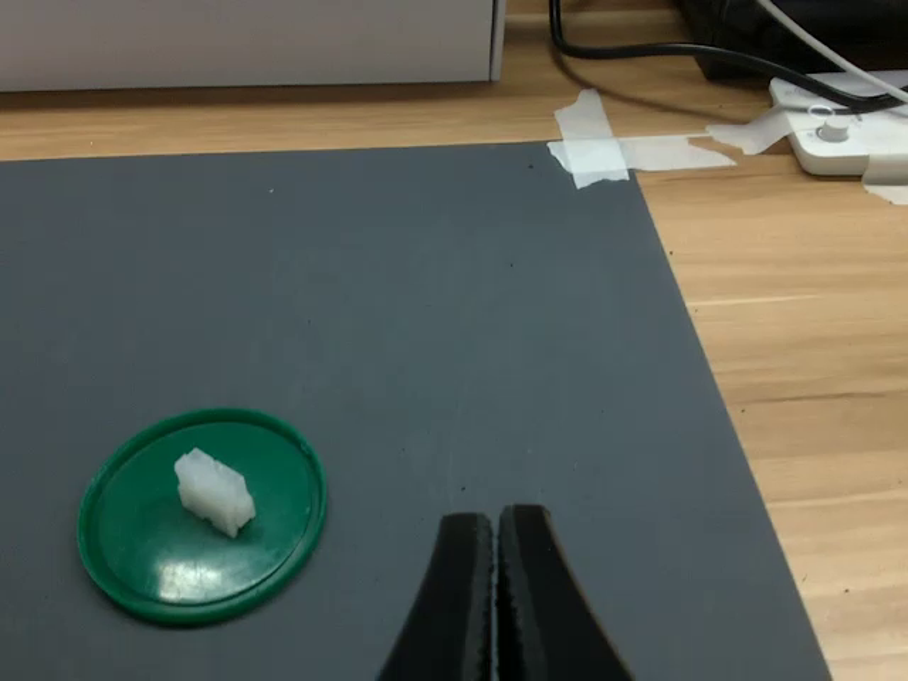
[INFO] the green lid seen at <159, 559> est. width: 8.5 cm.
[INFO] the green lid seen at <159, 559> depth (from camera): 29.8 cm.
